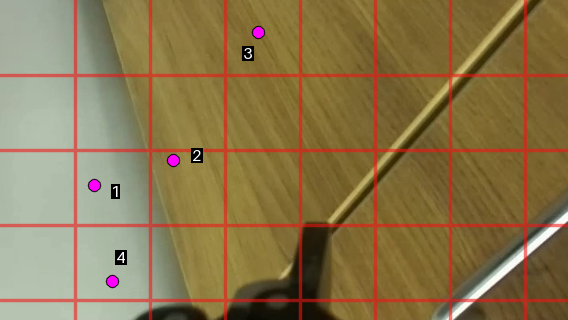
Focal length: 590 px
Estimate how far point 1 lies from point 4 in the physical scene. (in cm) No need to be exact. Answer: 9
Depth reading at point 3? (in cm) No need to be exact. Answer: 35
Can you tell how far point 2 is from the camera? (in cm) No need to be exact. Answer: 41
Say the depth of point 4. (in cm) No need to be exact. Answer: 44
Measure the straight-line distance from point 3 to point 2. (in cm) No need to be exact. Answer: 11
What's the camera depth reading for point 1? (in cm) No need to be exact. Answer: 50
